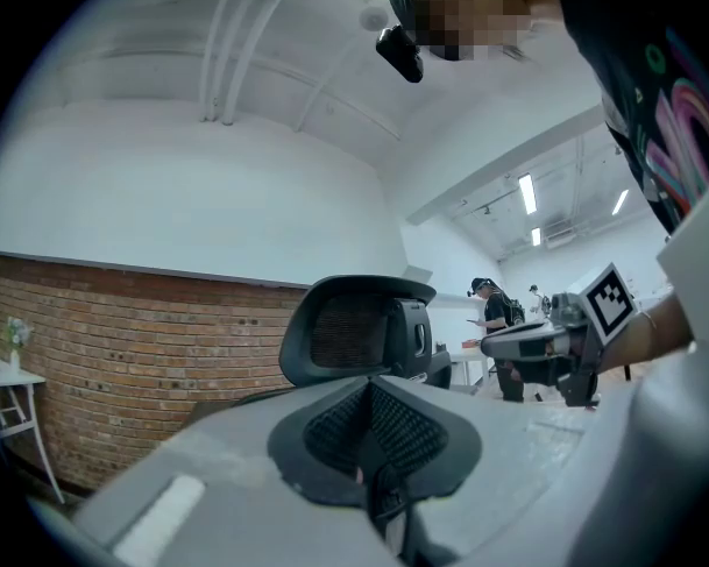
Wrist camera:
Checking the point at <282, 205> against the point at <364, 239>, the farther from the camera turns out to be the point at <364, 239>.
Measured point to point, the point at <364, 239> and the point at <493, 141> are 1.27 m apart.
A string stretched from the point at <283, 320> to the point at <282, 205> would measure 0.79 m.
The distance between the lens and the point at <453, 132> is 1.08 m.
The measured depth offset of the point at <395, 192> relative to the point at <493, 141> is 0.82 m.
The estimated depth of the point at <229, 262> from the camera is 0.86 m.
